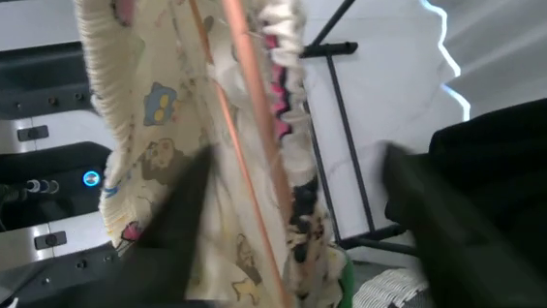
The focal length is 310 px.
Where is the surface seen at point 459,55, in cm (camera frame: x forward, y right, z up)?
(130.5, 77.5, 41.0)

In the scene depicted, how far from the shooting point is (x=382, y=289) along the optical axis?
69.6 centimetres

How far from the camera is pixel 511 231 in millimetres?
474

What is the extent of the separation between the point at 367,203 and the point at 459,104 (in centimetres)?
62.4

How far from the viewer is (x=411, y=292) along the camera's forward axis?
0.634 metres

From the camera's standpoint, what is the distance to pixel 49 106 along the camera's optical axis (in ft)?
1.053

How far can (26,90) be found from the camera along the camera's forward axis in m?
0.321

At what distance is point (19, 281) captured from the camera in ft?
0.936

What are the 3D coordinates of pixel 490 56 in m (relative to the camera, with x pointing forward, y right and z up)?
(1.181, 0.820, 0.368)

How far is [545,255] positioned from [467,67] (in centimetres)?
108.8

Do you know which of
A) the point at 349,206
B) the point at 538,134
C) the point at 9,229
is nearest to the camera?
the point at 9,229

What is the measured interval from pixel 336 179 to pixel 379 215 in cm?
21.9

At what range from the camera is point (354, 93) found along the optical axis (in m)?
1.219

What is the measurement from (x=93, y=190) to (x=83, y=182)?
1.2 centimetres

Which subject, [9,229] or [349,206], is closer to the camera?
[9,229]

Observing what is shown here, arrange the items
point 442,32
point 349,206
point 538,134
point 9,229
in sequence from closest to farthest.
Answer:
point 9,229, point 538,134, point 349,206, point 442,32

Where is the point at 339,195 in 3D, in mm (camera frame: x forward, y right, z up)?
(1138, 238, -149)

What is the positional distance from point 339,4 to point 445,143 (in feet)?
2.555

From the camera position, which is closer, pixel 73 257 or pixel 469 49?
pixel 73 257

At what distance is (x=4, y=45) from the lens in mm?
301

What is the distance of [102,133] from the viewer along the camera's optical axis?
313 millimetres

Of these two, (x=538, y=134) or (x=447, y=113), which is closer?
(x=538, y=134)

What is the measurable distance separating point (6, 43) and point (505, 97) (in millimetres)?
1412
